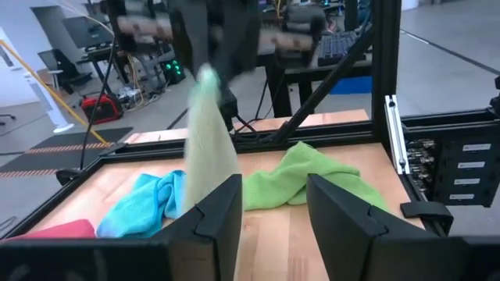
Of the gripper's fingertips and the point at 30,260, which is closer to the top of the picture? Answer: the gripper's fingertips
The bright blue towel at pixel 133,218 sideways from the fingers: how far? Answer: 21.7 cm to the left
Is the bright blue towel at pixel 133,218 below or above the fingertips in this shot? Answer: below
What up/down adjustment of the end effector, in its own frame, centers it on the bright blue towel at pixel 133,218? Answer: 21.7 cm down
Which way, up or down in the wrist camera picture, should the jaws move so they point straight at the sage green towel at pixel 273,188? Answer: down
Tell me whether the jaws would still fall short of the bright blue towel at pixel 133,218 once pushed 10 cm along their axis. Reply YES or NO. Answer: YES
